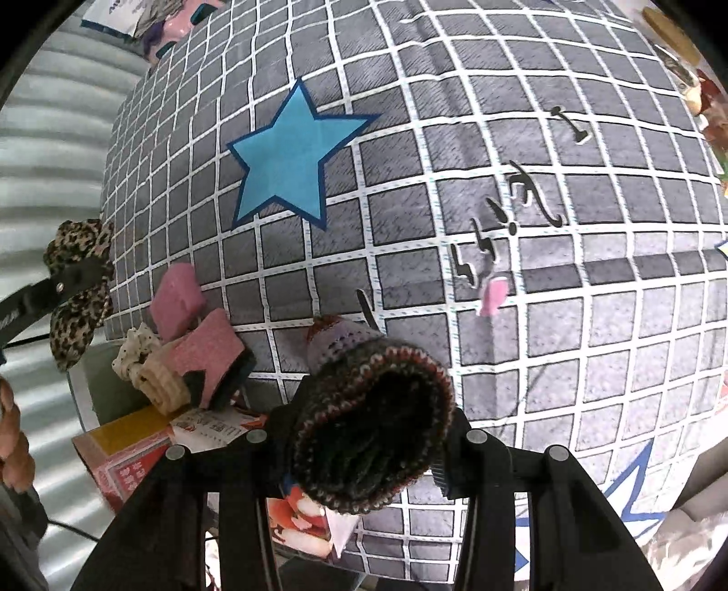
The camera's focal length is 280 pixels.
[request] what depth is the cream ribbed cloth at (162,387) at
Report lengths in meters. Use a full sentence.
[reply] Along the camera's viewing axis, the cream ribbed cloth at (162,387) is 0.165 m out.
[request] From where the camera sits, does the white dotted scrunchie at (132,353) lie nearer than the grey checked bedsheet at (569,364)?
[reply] No
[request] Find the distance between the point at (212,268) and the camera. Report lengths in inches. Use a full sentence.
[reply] From the lens, the point at (212,268) is about 8.3 in away.
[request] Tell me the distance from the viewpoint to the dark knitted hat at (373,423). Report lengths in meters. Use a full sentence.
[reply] The range from the camera to the dark knitted hat at (373,423) is 0.074 m.
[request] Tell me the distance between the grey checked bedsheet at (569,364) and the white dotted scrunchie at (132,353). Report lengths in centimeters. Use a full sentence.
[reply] The distance of the grey checked bedsheet at (569,364) from the white dotted scrunchie at (132,353) is about 36.8 cm.
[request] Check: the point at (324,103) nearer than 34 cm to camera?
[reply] Yes
